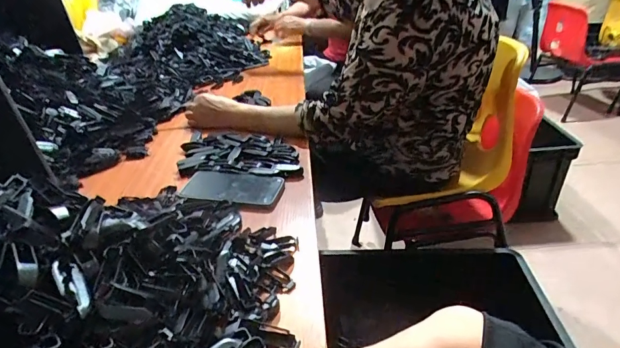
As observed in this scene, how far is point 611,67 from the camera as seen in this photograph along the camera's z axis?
85.98 inches

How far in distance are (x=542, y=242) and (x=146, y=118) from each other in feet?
4.19

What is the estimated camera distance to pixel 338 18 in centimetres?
116.4

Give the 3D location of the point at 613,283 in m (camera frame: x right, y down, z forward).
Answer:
(0.973, 0.351, 1.221)

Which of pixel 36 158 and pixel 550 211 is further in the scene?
pixel 550 211

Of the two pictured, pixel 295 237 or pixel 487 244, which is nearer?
pixel 295 237

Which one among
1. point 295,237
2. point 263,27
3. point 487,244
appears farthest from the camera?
point 263,27

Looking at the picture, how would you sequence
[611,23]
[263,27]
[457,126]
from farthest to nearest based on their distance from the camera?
1. [611,23]
2. [263,27]
3. [457,126]

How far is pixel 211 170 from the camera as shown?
676 millimetres

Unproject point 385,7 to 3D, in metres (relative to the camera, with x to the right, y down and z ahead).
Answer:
(0.129, -0.286, 0.654)

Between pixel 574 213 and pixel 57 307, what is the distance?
159.2cm

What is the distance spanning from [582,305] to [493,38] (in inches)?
36.51

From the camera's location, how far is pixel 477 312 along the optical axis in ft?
1.39

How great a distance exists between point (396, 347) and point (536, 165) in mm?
1097

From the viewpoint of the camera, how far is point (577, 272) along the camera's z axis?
1233 mm

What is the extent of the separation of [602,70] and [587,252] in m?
1.49

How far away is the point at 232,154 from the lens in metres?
0.71

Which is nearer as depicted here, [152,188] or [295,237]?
[295,237]

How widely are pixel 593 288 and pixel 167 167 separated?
52.27 inches

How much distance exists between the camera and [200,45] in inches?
51.01

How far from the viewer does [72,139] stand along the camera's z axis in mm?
755

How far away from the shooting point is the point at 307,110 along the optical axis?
745 mm

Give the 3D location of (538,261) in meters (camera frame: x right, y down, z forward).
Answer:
(0.754, 0.287, 1.256)
